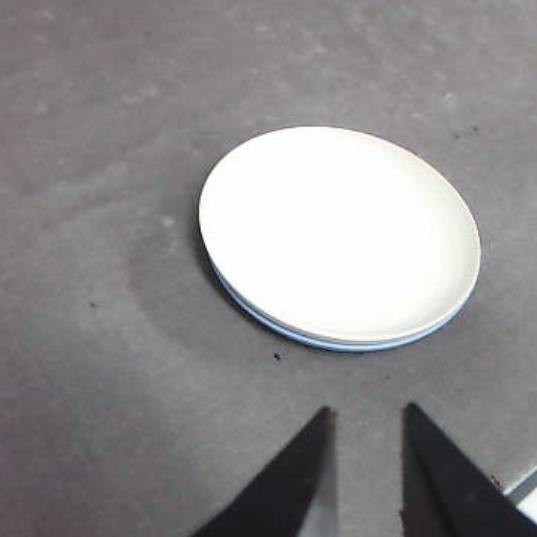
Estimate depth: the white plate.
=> The camera is 50.8 cm from the white plate.
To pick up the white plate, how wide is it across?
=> Just about 20.5 cm.
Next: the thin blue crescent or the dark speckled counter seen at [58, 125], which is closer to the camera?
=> It's the thin blue crescent.
